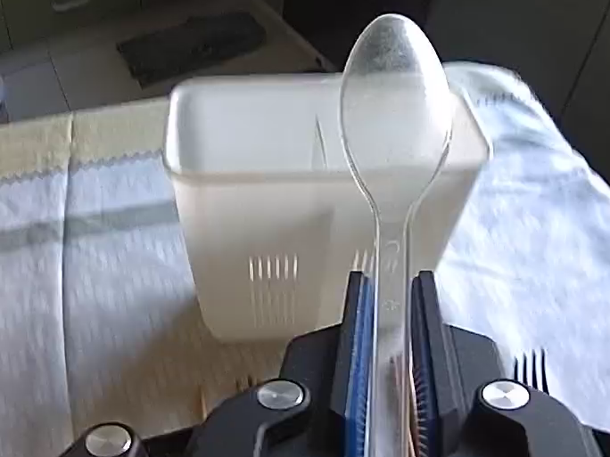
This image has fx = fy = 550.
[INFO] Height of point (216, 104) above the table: 14.8 centimetres.
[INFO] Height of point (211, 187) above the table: 15.1 centimetres.
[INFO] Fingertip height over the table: 20.3 centimetres.
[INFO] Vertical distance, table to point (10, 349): 0.0 centimetres.
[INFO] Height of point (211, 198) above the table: 14.4 centimetres.
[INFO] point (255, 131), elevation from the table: 13.2 centimetres.
